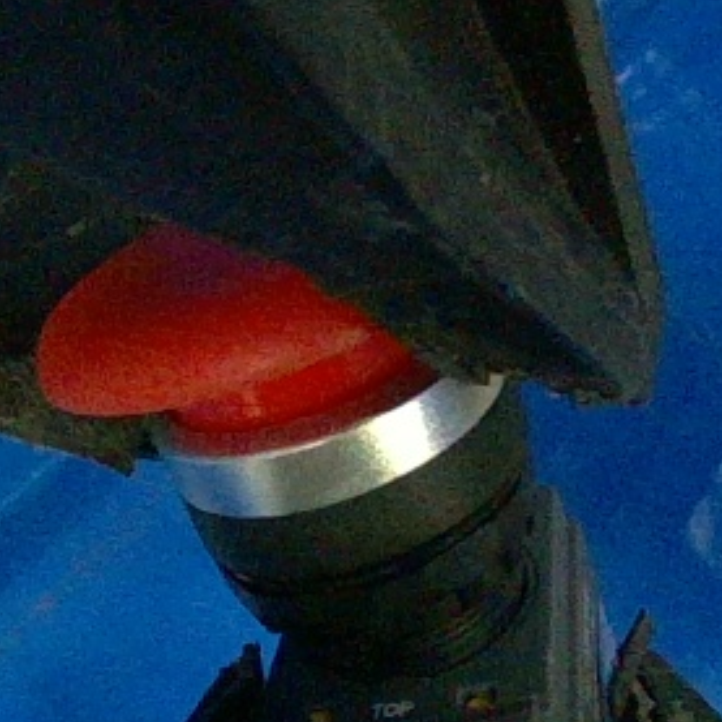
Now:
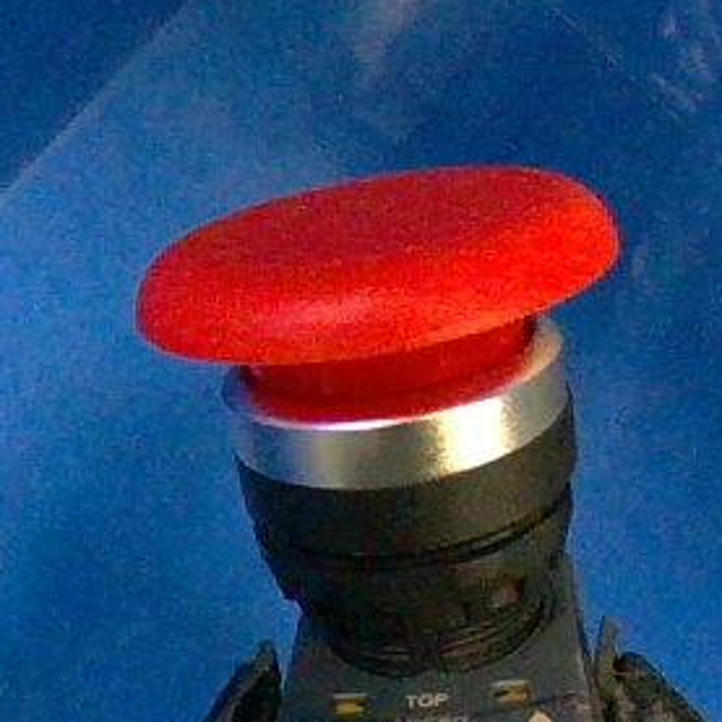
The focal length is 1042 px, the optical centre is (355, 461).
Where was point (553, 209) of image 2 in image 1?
moved
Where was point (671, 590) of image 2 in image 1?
out of view
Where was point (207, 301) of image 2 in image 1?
moved
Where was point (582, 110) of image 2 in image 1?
[702, 422]
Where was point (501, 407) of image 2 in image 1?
moved
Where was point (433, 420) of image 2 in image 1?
moved
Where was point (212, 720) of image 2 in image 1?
on the gripper
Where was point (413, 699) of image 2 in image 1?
moved
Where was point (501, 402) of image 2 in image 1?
moved
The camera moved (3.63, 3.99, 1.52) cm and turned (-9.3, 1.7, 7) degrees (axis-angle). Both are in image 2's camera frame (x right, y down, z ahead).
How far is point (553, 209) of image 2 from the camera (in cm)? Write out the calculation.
Match in image 1: it moved, so can't triangulate
Estimated depth ≈ 8.3 cm
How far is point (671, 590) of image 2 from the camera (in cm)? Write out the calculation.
Match in image 1: out of view, so can't triangulate
Estimated depth ≈ 38.2 cm
